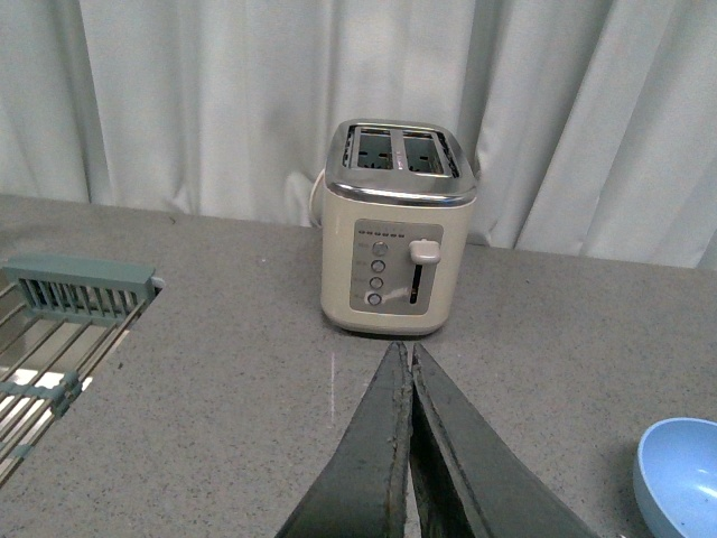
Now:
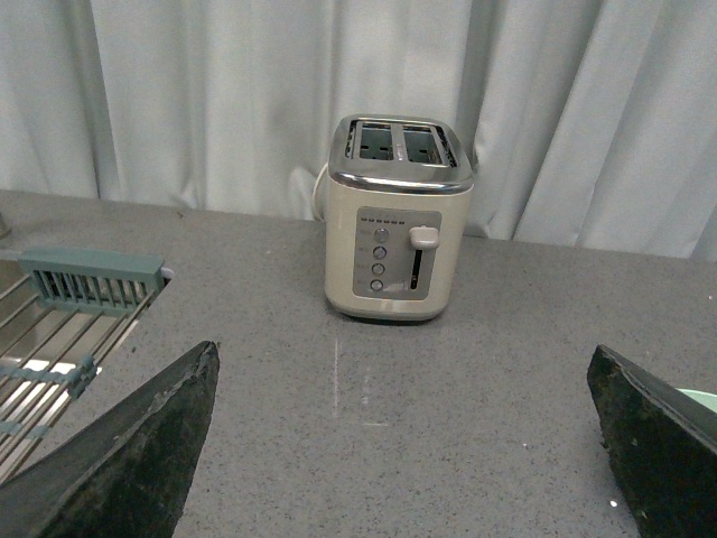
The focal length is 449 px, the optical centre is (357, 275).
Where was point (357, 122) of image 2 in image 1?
[356, 128]
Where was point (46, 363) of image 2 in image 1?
[34, 373]
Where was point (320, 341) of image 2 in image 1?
[316, 356]
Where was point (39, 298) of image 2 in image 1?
[26, 307]
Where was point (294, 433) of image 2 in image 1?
[286, 457]
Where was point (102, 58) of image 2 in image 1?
[92, 59]
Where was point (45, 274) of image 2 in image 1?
[31, 282]
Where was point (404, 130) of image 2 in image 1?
[405, 136]
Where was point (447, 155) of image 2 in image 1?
[449, 163]
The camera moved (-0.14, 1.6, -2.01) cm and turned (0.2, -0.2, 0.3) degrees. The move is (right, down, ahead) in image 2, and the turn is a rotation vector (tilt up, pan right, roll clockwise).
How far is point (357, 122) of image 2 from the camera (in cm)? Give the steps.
In image 1: (356, 128)
Lens distortion: small
With the camera's turn undone = (356, 128) rotated by (-0.2, 0.2, -0.3) degrees = (357, 130)
Shift in y = 130 - 122 = 8 px, too small to triangulate
Estimated depth ≈ 59.0 cm
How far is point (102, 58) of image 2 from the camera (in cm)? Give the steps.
In image 1: (92, 59)
Lens distortion: small
With the camera's turn undone = (92, 59) rotated by (-0.2, 0.2, -0.3) degrees = (93, 63)
Shift in x = 93 - 102 = -9 px, too small to triangulate
Estimated depth ≈ 63.1 cm
